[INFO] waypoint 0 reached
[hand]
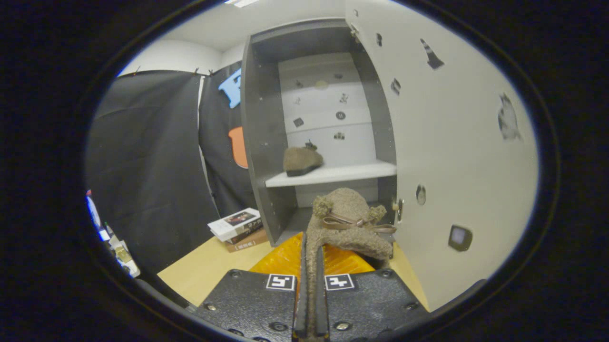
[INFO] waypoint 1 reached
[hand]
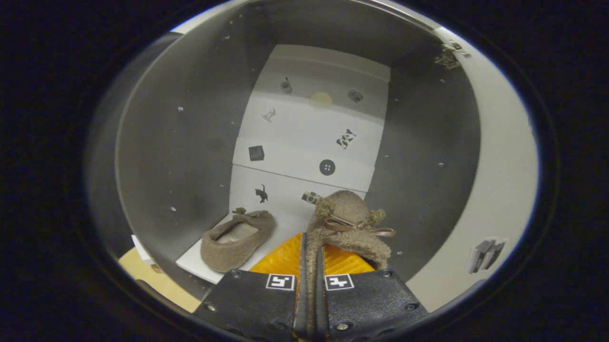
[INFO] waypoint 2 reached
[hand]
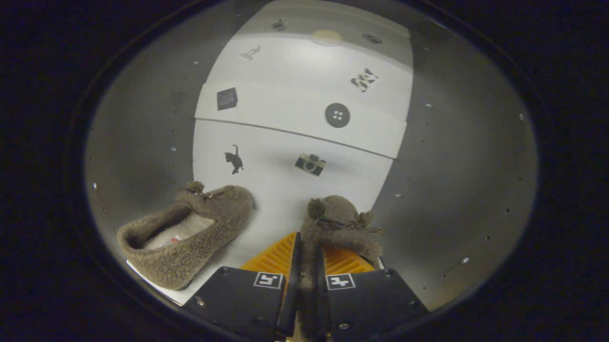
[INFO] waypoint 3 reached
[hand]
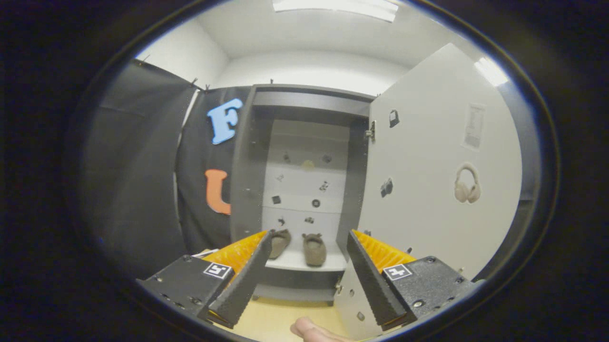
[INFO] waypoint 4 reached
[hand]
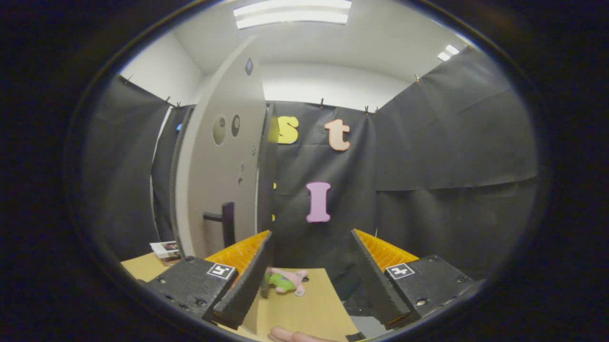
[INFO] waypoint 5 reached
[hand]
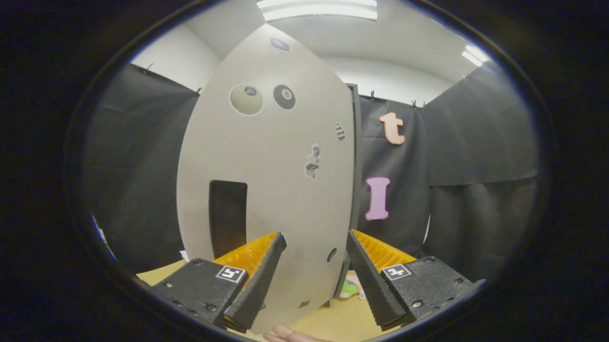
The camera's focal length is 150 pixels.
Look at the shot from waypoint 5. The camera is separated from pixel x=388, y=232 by 76.7 cm.
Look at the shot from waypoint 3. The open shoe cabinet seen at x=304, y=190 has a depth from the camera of 65.2 cm.
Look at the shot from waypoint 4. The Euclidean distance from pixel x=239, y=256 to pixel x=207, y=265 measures 3.4 cm.
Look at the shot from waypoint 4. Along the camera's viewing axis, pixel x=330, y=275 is 84.8 cm out.
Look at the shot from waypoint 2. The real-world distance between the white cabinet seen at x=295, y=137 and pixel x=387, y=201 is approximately 18.1 cm.
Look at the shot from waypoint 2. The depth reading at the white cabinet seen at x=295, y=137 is 20.6 cm.
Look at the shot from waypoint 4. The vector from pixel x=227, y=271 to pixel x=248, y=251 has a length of 4.4 cm.
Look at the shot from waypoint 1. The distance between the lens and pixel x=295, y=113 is 31.8 cm.
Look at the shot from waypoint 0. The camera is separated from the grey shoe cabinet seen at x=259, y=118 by 40.8 cm.
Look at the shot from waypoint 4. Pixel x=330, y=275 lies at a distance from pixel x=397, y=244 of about 53.5 cm.
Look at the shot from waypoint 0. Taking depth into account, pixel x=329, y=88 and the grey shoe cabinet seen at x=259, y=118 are 34.9 cm apart.
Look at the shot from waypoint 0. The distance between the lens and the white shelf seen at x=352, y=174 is 35.1 cm.
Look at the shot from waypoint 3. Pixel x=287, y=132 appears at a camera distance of 65.8 cm.
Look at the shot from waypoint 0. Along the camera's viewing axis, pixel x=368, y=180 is 58.6 cm out.
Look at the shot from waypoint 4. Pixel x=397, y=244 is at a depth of 71.9 cm.
